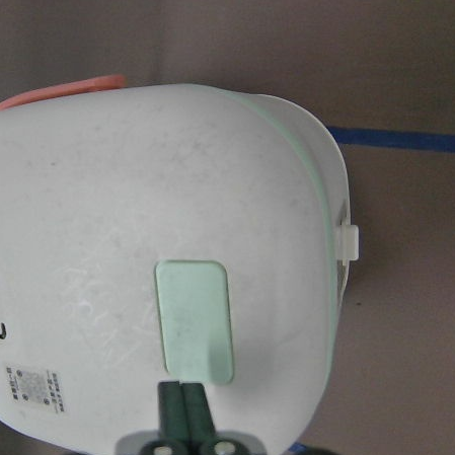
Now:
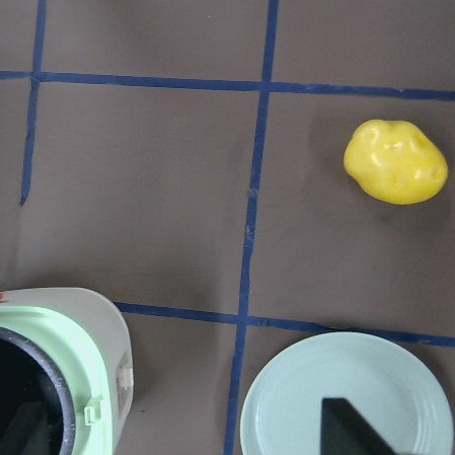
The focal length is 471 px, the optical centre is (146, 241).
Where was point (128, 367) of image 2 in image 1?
[348, 226]
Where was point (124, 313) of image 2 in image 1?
[341, 146]
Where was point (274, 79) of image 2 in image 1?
out of view
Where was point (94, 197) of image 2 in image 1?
out of view
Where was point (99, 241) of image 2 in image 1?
[299, 19]
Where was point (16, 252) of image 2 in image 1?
[164, 54]
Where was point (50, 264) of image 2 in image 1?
[214, 69]
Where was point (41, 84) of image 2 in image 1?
out of view
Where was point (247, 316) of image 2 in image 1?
out of view
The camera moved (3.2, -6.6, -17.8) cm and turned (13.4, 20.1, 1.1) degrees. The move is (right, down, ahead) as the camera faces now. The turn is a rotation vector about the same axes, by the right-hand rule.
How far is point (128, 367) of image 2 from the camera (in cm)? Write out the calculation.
Match in image 1: (348, 226)
Lens distortion: small
Corrected for the turn = (348, 226) rotated by (-13.4, -20.1, -1.1) degrees = (174, 333)
Disparity in x = 174 - 128 = 46 px
Pixels from centre = 174 - 146 = 28 px
Depth = (focal length * move right - pixels from centre * move ahead) / disparity = (471 * 3.2 - 28 * (-17.8)) / 46 = (1507.2 - (-498.4)) / 46 = 2005.6 / 46 = 43.6 cm
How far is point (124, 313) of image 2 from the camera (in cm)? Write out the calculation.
Match in image 1: (341, 146)
Lens distortion: small
Corrected for the turn = (341, 146) rotated by (-13.4, -20.1, -1.1) degrees = (163, 259)
Disparity in y = 259 - 313 = -54 px
Pixels from centre = 259 - 241 = 18 px
Depth = (focal length * move down - pixels from centre * move ahead) / disparity = (471 * (-6.6) - 18 * (-17.8)) / (-54) = (-3108.6 - (-320.4)) / (-54) = -2788.2 / (-54) = 51.6 cm
